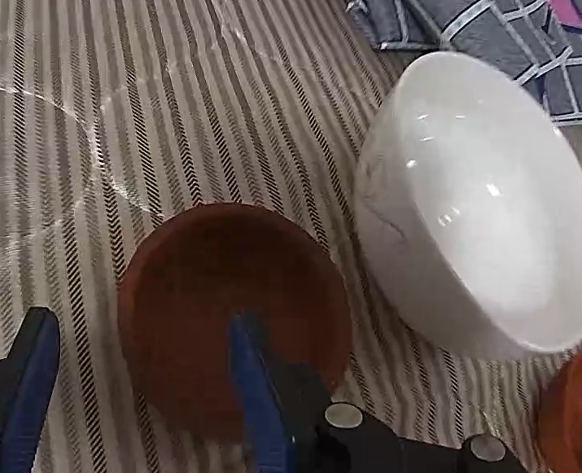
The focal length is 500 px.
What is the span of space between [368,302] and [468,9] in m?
0.157

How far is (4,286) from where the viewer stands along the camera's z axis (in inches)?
5.56

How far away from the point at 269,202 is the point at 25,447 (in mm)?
138

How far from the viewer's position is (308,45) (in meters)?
0.250

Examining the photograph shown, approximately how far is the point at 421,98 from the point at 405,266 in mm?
69

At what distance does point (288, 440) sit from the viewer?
0.260ft

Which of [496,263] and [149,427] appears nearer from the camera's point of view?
[149,427]

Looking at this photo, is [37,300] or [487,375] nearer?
[37,300]

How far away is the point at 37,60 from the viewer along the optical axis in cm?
18.0

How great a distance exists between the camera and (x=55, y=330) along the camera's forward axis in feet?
0.348

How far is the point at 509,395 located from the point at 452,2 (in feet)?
0.629

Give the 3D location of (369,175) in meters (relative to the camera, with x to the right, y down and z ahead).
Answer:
(0.027, -0.020, 0.170)

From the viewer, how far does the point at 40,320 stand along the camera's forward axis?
100 millimetres

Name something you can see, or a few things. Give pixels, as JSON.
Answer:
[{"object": "dark brown bowl", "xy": [234, 321]}]

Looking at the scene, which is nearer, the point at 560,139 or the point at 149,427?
the point at 149,427

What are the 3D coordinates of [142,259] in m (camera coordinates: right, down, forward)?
(-0.042, 0.007, 0.136)

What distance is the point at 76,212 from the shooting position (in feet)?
0.531

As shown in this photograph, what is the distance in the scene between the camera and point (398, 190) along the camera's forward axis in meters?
0.151
